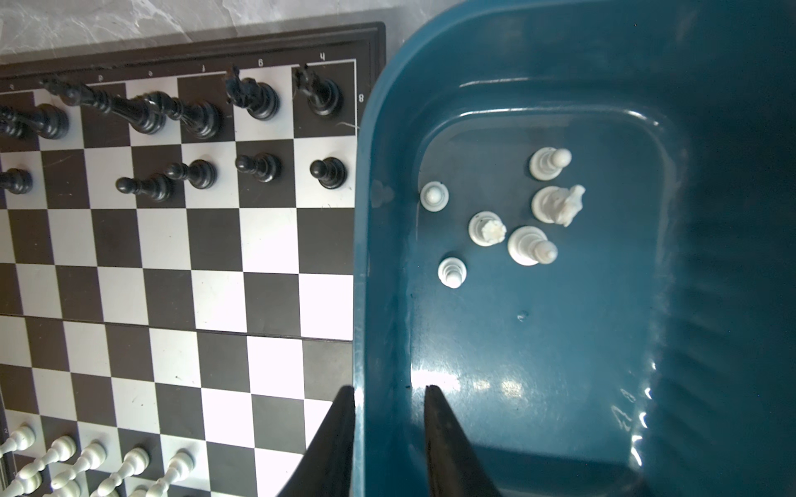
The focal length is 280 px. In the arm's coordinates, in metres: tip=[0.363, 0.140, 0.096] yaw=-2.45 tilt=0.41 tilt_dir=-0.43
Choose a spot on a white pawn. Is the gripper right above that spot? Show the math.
White pawn: at (551, 159)
Spot straight below the gripper: (409, 317)
Gap right in the picture ≈ 0.070 m
Gap up in the picture ≈ 0.083 m
Picture right, in the arm's axes = (cos(yaw), sin(yaw)) = (cos(-2.45), sin(-2.45)) = (-0.770, -0.638)
Picture up, in the arm's axes = (-sin(yaw), cos(yaw)) = (0.638, -0.770)
Move = gap right × picture right + gap up × picture up = 0.070 × (-0.770, -0.638) + 0.083 × (0.638, -0.770) = (-0.001, -0.109) m
New position = tip + move = (0.363, 0.140) + (-0.001, -0.109) = (0.362, 0.031) m
Length of the move = √((-0.001)² + (-0.109)²) = 0.109 m
Lined up (within 0.02 m)? 0.109 ≥ 0.02, so no
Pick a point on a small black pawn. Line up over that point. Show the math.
Small black pawn: at (327, 170)
Spot straight below the gripper: (409, 317)
Gap right in the picture ≈ -0.036 m
Gap up in the picture ≈ 0.078 m
Picture right, in the arm's axes = (cos(yaw), sin(yaw)) = (cos(-2.45), sin(-2.45)) = (-0.770, -0.638)
Picture up, in the arm's axes = (-sin(yaw), cos(yaw)) = (0.638, -0.770)
Move = gap right × picture right + gap up × picture up = -0.036 × (-0.770, -0.638) + 0.078 × (0.638, -0.770) = (0.077, -0.037) m
New position = tip + move = (0.363, 0.140) + (0.077, -0.037) = (0.440, 0.103) m
Length of the move = √(0.077² + (-0.037)²) = 0.085 m
Already lined up (within 0.02 m)? 0.085 ≥ 0.02, so no
